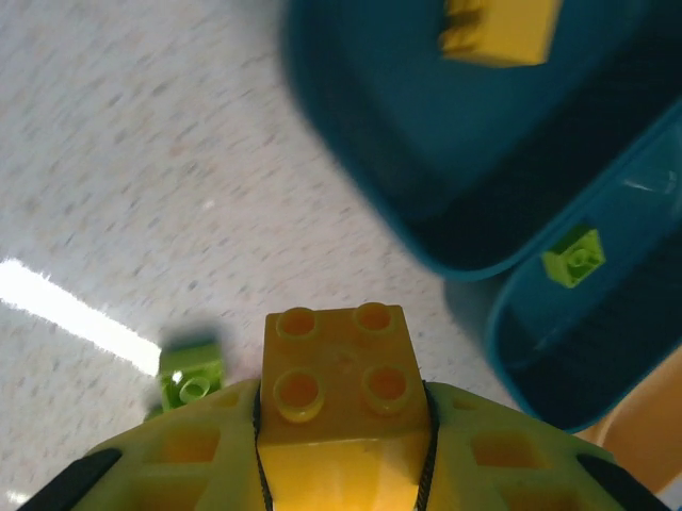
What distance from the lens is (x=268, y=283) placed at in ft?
0.769

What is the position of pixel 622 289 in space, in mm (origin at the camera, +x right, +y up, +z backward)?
(228, -28, -331)

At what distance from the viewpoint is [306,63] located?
199 millimetres

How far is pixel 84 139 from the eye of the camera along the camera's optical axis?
0.180 m

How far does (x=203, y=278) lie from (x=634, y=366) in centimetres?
29.9

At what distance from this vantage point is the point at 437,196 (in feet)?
0.815

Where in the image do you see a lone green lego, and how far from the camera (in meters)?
(190,375), 0.214 meters

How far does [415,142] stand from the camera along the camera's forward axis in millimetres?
234

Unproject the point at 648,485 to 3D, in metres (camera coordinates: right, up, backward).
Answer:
(0.278, -0.209, -0.372)

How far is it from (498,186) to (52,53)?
8.94 inches

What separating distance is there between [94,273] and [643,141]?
28.2cm

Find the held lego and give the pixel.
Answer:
(339, 373)

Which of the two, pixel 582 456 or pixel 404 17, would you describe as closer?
pixel 582 456

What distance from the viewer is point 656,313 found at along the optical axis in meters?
0.307

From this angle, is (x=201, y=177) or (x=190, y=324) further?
(x=190, y=324)

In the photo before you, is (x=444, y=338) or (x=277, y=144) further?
(x=444, y=338)

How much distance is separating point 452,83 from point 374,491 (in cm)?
21.7

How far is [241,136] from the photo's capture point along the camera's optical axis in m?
0.203

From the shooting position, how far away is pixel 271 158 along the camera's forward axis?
0.694ft
